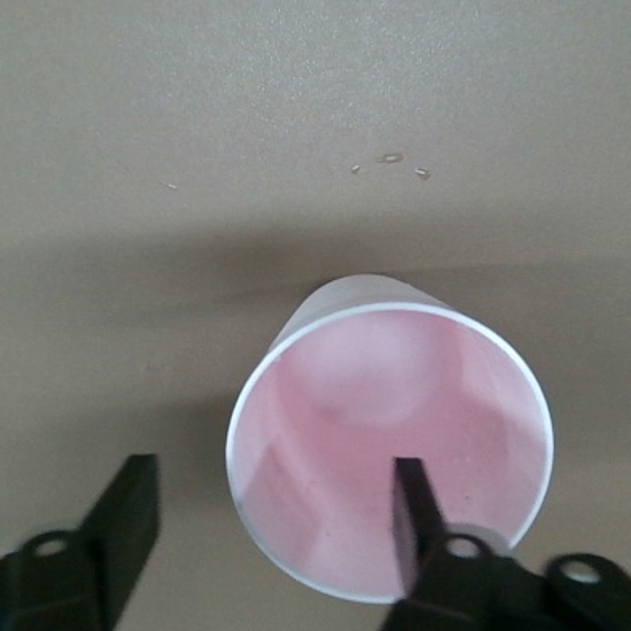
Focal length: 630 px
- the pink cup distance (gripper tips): 2.7 inches.
